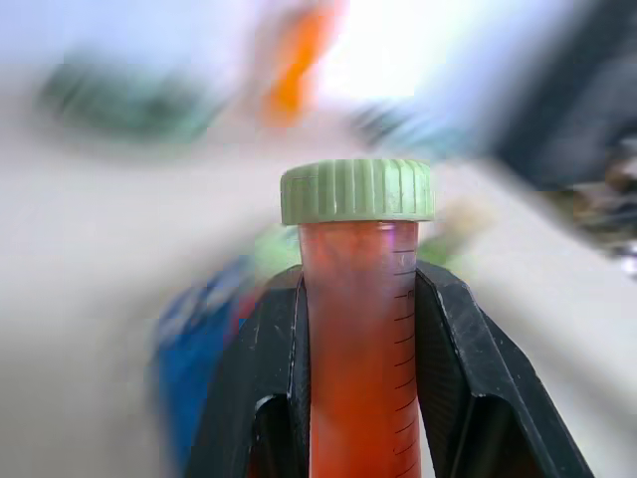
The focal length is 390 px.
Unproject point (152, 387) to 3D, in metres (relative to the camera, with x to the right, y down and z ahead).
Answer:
(-0.100, 0.089, 0.240)

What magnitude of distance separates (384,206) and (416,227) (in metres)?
0.014

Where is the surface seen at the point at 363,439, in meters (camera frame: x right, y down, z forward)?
(0.010, 0.041, 0.081)

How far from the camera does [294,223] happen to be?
0.082 meters

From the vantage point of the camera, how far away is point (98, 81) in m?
0.415

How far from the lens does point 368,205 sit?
0.074m

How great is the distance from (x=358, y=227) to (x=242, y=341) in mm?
31

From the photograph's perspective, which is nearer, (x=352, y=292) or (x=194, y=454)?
(x=194, y=454)

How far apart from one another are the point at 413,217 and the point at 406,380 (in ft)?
0.113

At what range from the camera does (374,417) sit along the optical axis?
8.1 centimetres

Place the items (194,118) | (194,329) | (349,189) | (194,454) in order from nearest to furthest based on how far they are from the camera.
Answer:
1. (194,454)
2. (349,189)
3. (194,329)
4. (194,118)

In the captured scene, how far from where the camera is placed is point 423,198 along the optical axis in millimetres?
81

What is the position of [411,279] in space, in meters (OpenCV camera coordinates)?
(0.020, 0.008, 0.084)

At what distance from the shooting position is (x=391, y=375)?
0.081m

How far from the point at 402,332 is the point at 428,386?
12 mm

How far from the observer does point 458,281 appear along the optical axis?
0.081 m

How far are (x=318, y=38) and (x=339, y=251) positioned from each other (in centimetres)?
55.9

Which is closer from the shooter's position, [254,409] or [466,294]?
[254,409]

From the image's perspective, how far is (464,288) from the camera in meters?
0.079

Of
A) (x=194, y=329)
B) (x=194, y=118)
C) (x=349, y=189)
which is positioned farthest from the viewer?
(x=194, y=118)

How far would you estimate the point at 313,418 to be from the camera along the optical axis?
0.086 metres

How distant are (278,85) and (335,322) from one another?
594mm

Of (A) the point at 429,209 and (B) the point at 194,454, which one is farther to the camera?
(A) the point at 429,209
